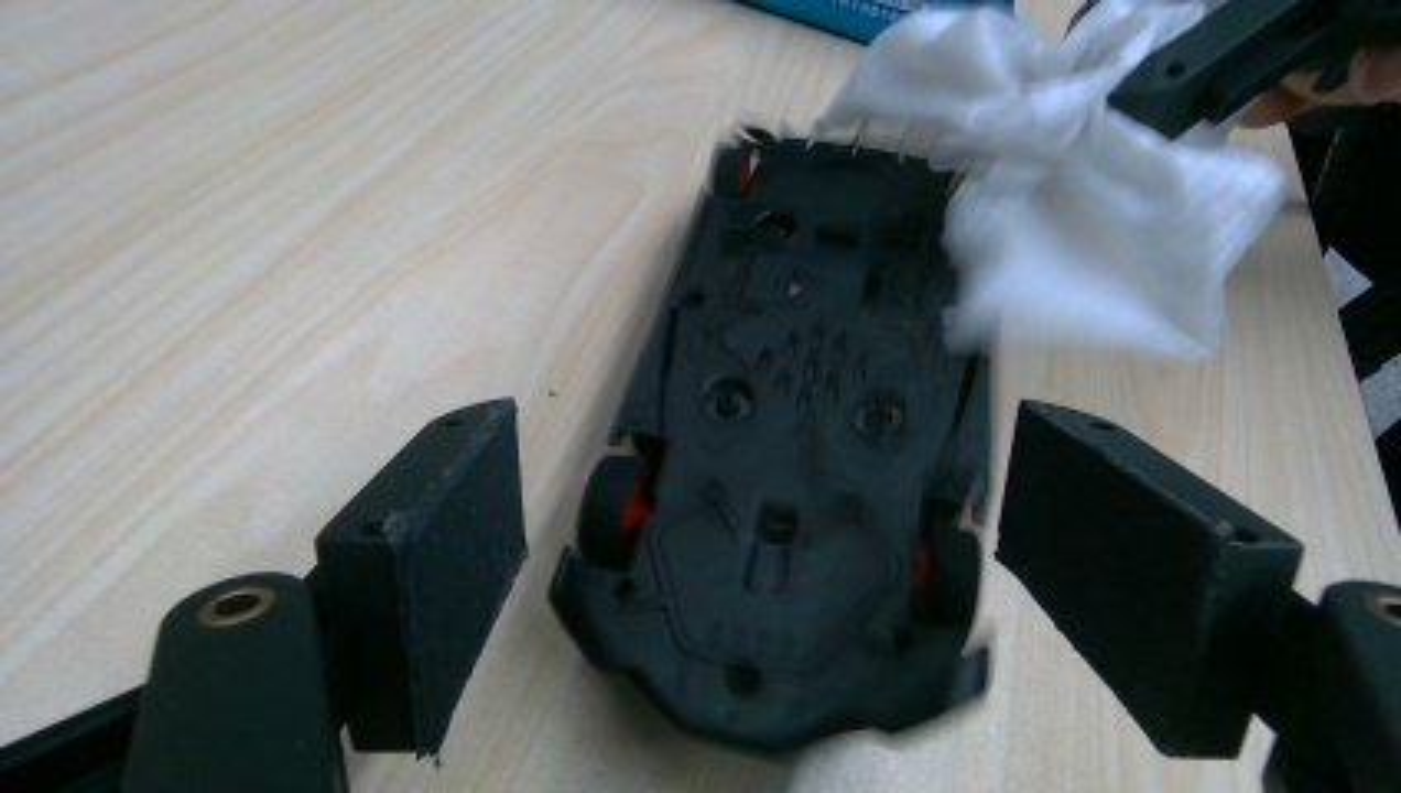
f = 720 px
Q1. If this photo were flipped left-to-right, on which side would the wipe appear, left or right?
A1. left

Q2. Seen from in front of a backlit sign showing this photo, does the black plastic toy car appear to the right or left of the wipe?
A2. left

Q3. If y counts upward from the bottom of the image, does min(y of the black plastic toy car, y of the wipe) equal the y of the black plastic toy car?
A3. yes

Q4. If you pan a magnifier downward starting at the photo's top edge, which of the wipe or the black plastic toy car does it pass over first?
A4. the wipe

